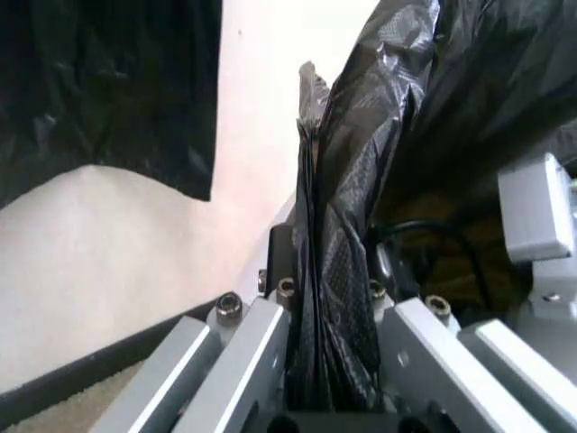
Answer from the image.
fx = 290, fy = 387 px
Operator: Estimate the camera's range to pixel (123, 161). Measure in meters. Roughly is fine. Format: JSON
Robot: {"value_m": 0.37}
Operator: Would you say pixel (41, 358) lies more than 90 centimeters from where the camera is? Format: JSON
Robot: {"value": false}
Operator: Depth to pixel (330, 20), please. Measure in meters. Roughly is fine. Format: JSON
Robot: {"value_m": 0.49}
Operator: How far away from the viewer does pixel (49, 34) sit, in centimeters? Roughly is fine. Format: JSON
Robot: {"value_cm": 29}
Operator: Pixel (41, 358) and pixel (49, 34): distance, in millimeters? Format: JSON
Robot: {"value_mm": 349}
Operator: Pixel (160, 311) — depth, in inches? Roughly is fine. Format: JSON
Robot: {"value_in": 21}
